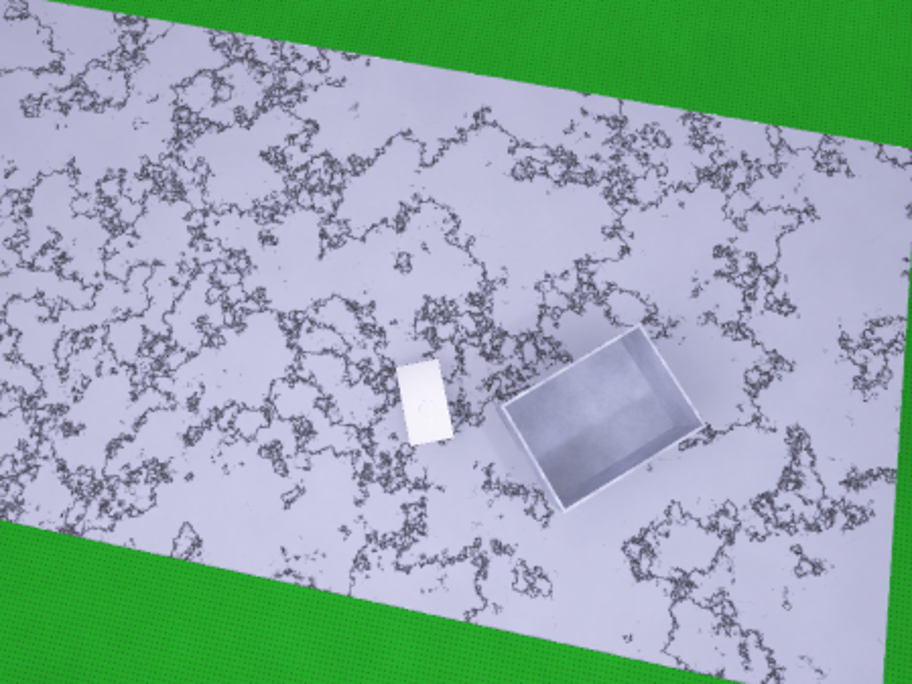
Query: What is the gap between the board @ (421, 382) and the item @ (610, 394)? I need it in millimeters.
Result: Roughly 56 mm
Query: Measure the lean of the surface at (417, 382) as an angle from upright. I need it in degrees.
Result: Roughly 90 degrees
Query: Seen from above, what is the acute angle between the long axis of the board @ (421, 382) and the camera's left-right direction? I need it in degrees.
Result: Roughly 79 degrees
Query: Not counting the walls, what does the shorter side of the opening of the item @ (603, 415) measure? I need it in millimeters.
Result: Roughly 124 mm
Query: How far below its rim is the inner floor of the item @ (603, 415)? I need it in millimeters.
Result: Roughly 99 mm
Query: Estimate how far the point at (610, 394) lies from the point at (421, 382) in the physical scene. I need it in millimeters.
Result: Roughly 232 mm
